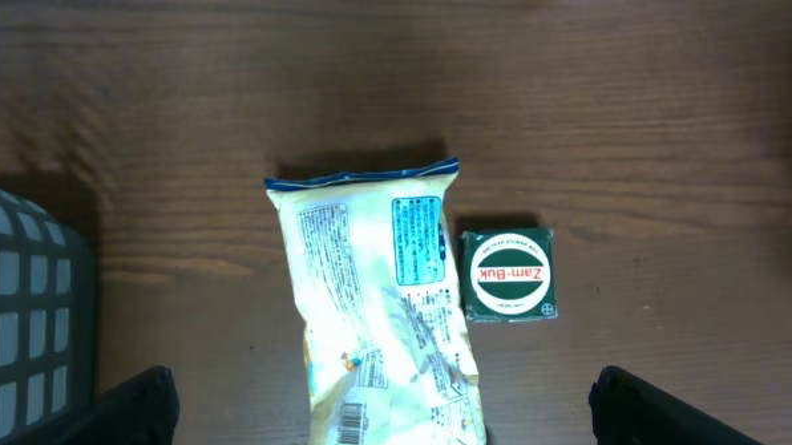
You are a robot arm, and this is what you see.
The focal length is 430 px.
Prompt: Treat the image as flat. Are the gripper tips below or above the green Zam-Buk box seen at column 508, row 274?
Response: below

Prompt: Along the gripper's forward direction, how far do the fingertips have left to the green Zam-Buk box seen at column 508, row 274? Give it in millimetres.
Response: 186 mm

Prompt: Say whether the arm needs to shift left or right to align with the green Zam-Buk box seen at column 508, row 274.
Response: right

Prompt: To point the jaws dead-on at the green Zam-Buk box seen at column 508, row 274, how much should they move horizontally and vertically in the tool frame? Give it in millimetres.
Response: 88 mm to the right, 80 mm down

